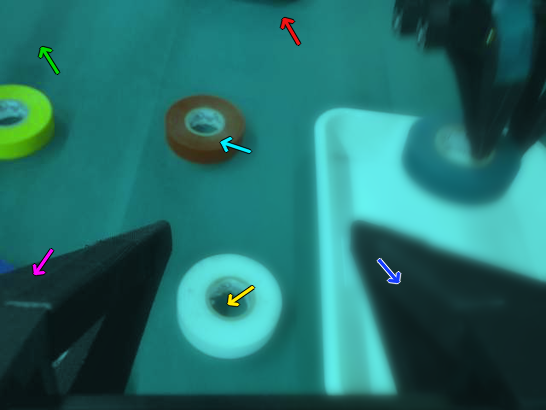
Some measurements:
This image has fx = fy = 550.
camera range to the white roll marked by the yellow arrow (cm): 42.0
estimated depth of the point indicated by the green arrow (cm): 56.2
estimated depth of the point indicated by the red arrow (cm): 65.7
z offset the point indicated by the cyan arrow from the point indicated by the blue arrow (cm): 37.6
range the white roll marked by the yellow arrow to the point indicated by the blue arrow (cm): 31.2
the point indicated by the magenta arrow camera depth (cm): 10.3
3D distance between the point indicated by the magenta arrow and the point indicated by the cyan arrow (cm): 39.8
